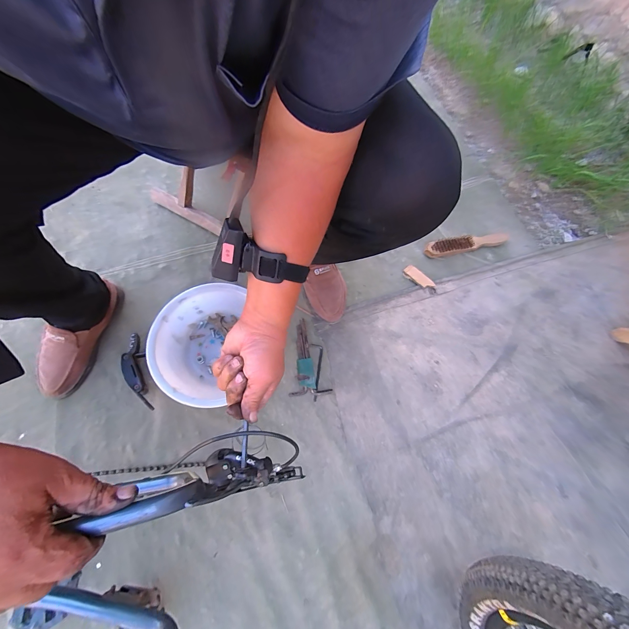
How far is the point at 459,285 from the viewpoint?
75.4 cm

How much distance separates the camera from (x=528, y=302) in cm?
73.3

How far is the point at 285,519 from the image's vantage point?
1.753 ft

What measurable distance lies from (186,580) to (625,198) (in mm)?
1498

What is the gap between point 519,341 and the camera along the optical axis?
2.257 feet

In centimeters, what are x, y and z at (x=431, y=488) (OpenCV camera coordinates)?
(23.7, 35.1, 56.3)

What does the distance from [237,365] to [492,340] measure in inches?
24.78

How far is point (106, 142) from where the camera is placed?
1.185 ft

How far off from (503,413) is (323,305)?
0.471 metres

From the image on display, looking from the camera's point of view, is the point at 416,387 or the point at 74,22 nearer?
the point at 74,22

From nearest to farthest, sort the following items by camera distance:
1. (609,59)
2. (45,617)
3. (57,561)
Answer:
(57,561) < (45,617) < (609,59)

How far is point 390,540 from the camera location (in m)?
0.530

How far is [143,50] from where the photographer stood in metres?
0.149

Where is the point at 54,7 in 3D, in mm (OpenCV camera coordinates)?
(-120, -143, 129)

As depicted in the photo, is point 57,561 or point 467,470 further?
point 467,470

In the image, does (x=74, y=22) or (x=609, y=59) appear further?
(x=609, y=59)

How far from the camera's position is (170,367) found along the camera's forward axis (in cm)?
55.5

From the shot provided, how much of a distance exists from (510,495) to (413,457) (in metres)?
0.205

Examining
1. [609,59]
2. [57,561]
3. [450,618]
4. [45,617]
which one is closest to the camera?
[57,561]

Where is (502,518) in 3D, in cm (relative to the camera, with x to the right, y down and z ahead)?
(37.2, 40.4, 55.2)

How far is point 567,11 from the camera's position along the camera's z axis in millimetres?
1149

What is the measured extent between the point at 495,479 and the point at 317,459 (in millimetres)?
375

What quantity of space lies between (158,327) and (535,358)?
859 mm
